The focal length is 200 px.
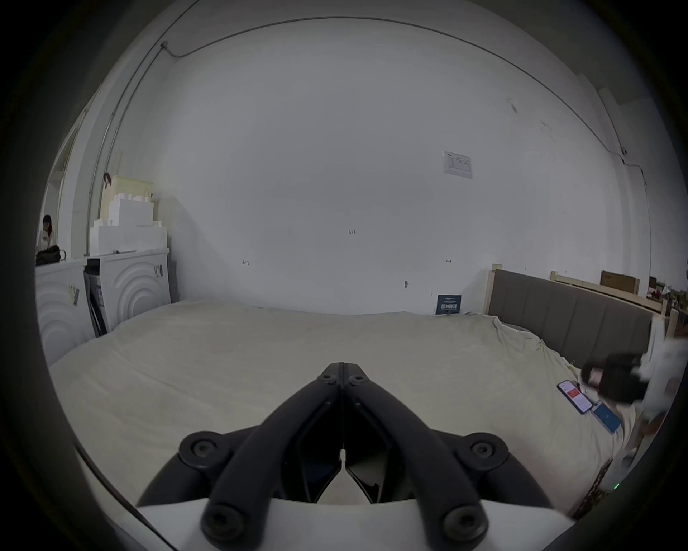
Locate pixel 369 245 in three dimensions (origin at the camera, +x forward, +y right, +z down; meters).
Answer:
(1.135, 0.142, -0.175)

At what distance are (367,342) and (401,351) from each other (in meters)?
0.14

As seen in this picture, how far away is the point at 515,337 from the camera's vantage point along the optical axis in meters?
0.70

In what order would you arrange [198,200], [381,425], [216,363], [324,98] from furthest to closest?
[198,200] → [324,98] → [216,363] → [381,425]

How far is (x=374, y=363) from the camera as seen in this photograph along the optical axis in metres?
0.63

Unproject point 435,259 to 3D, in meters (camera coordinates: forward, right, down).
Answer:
(1.143, 0.548, -0.102)

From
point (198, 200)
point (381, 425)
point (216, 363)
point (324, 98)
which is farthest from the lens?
point (198, 200)

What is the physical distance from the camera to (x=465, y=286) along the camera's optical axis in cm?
116.6

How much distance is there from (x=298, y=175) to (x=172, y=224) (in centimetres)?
101.5

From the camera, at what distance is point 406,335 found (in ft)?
2.78

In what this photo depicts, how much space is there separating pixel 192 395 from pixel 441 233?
135.0cm

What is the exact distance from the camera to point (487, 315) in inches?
42.40

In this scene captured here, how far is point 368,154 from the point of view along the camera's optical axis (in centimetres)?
105.3

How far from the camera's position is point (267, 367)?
552 mm

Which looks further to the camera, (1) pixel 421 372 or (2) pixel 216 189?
(2) pixel 216 189

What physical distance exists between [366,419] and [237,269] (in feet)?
4.23

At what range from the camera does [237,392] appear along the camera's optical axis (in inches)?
16.44

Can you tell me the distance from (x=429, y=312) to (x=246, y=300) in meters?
1.16

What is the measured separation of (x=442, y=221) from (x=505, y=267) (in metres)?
0.61

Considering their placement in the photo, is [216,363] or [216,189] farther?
[216,189]

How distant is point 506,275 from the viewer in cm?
94.7

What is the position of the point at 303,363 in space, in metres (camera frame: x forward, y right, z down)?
(0.596, -0.130, 0.277)

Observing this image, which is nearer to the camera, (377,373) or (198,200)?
(377,373)
